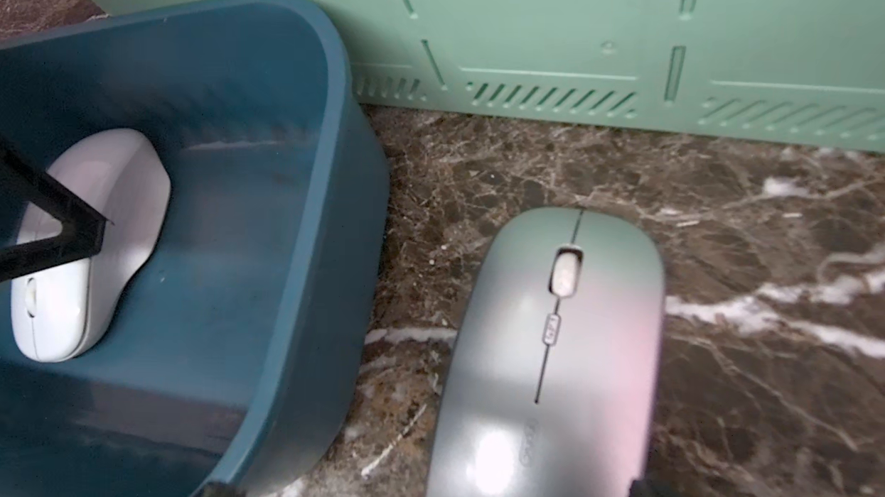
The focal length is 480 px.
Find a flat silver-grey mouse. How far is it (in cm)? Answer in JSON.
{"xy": [546, 385], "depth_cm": 13.2}
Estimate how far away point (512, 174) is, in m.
0.18
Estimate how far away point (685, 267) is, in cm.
15.4
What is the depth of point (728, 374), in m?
0.14
